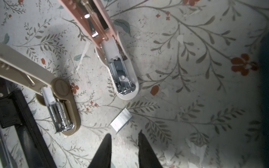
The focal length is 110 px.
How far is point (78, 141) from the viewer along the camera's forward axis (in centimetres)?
13.6

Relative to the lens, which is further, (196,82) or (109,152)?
(196,82)

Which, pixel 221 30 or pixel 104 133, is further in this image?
pixel 104 133

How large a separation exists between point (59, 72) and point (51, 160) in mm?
113

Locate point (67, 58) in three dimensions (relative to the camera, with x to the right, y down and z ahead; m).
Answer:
(-0.089, -0.032, 0.135)

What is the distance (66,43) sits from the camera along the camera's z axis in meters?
0.14

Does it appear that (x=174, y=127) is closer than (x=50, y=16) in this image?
Yes

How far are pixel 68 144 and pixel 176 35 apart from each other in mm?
180

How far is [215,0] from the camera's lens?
106 millimetres

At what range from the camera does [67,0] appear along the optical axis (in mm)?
68

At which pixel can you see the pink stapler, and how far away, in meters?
[123, 78], 0.108 meters

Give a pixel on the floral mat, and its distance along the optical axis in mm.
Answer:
(193, 101), 112 mm

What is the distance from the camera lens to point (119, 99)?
125mm

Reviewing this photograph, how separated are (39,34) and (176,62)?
189 mm

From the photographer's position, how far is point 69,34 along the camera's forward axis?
13.4 cm

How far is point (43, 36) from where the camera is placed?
0.462 feet

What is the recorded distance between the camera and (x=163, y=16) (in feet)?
0.37

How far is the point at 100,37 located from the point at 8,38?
18.1cm

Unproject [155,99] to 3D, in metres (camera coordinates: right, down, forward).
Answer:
(0.022, 0.015, 0.118)
